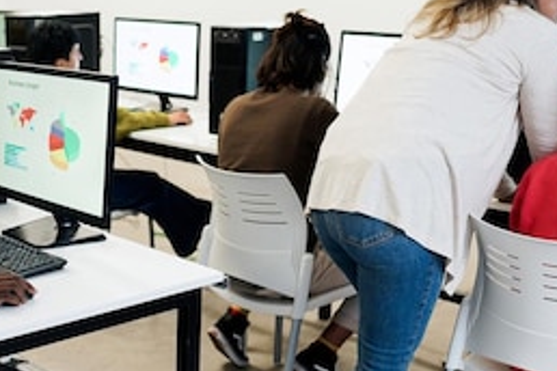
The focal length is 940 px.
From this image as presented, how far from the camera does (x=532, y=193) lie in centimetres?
219

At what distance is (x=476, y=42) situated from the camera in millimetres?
2141

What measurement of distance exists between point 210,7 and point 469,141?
4648 millimetres

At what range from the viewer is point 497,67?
213 centimetres

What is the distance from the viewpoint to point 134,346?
10.6 feet

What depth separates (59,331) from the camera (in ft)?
5.37

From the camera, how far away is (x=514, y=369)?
2.16m

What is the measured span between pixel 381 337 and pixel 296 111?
79cm

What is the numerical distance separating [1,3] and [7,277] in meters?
6.99

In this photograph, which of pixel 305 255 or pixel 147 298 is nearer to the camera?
pixel 147 298

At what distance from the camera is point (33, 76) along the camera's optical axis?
2.07 m

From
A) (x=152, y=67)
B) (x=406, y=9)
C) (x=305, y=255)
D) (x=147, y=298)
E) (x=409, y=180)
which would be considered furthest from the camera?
(x=406, y=9)

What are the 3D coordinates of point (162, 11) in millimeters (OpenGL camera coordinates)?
(-840, 1247, -6903)

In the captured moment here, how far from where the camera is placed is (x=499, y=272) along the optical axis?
2.07 m

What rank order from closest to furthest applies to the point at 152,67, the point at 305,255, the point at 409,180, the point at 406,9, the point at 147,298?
the point at 147,298 < the point at 409,180 < the point at 305,255 < the point at 152,67 < the point at 406,9

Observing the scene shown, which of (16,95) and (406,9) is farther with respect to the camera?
(406,9)

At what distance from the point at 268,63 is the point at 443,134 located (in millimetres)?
808

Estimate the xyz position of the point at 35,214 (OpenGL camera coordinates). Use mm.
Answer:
(-611, -70, -2328)

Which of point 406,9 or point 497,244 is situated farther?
point 406,9

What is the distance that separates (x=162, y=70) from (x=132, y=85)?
0.22 metres

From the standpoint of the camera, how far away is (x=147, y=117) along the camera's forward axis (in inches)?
154

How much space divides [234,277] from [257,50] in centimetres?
132

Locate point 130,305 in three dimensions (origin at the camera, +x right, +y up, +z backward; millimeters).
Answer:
(-276, -224, -1742)
